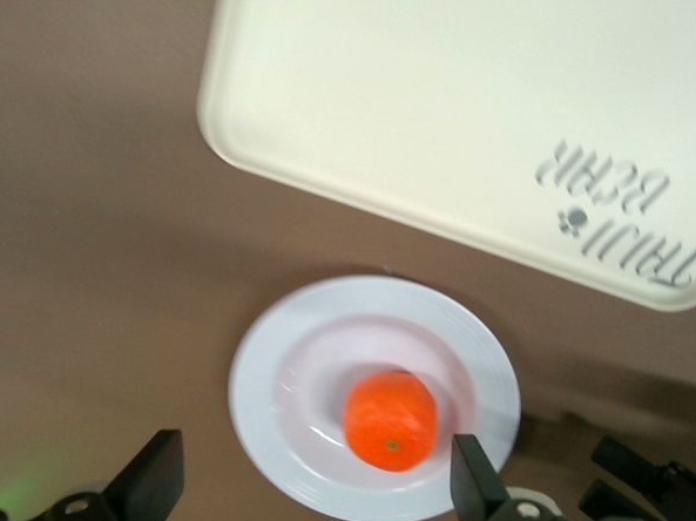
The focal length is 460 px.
Query: How far should the end effector advance along its axis to be level with the orange (cm)? Just the number.
Result: 15.8
Query: Looking at this frame, should the TCP go left to align with the orange? Answer yes or no.
Result: No
Query: How far must the jaws travel forward to reach the level of the plate near (340,329) (cm)? Just the number.
Result: 18.9
Query: left/right distance from the fingertips to the plate near (340,329)
Report lengths in cm. Just the number. Positive means right.
Result: 0.6
